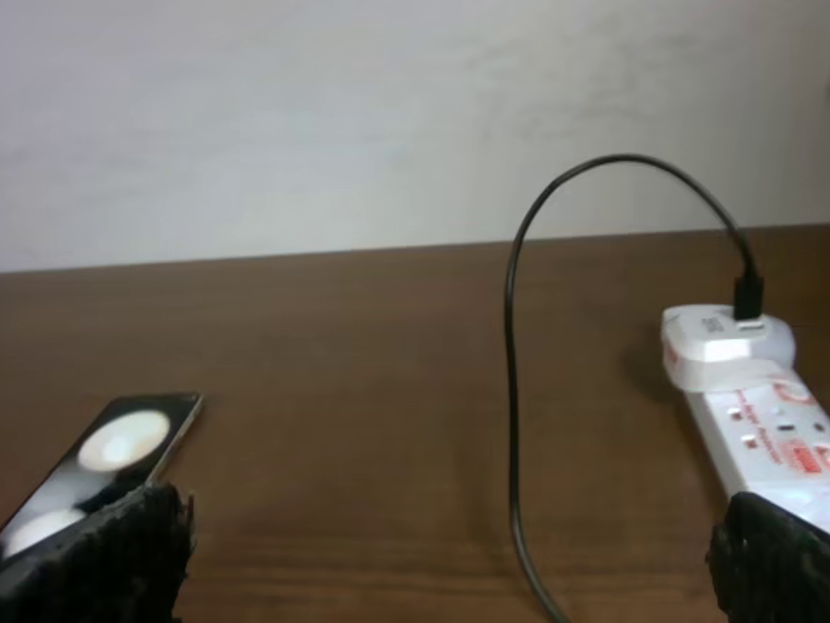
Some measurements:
With the gripper as reference, the phone sits to the left.
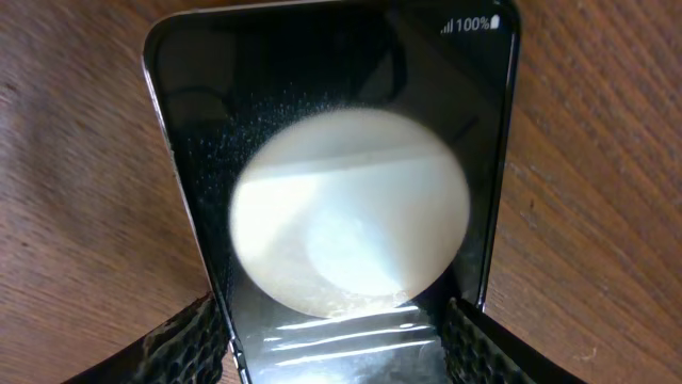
With the gripper as reference, the phone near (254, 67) sits to the left.
